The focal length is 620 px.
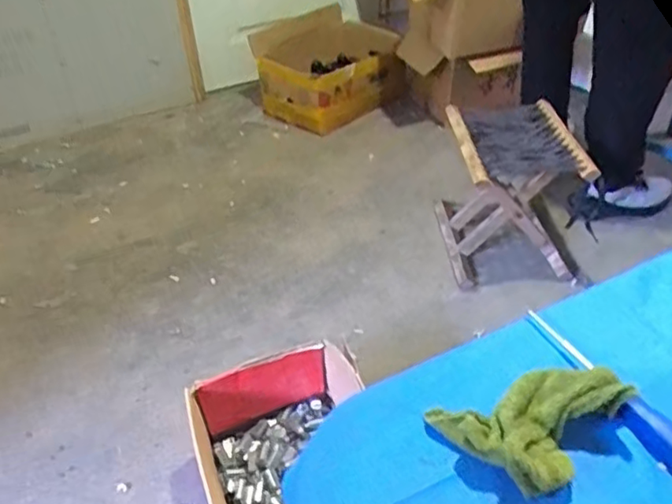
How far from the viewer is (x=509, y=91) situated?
6.422ft

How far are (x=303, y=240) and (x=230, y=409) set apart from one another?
1.930 feet

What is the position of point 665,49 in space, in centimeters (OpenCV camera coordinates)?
(66.7, -41.1, 124.8)

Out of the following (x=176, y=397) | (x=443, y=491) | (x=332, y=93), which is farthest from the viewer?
(x=332, y=93)

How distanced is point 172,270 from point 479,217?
763 millimetres

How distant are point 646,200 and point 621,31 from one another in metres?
0.525

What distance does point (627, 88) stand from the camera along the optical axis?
1.326 metres

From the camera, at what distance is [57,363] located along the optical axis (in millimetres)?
1306

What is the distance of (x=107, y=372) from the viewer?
1.275 meters

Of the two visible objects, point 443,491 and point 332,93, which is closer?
point 443,491

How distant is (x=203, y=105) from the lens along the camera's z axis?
2.059 m

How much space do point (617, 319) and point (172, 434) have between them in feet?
2.931

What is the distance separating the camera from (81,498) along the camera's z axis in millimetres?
1082

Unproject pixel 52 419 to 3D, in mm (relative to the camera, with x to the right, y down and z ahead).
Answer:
(-556, 328, 1208)

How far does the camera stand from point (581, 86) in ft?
5.220

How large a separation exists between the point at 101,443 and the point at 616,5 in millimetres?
1313

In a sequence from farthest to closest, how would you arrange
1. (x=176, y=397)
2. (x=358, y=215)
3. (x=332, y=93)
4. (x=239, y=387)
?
(x=332, y=93), (x=358, y=215), (x=176, y=397), (x=239, y=387)

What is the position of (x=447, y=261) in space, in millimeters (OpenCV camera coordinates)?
(265, 23, 1462)

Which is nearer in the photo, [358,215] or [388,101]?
[358,215]

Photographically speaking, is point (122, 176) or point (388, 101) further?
point (388, 101)

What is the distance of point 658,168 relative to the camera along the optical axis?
158.6cm

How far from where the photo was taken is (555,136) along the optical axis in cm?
137.6

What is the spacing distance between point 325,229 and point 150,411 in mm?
635
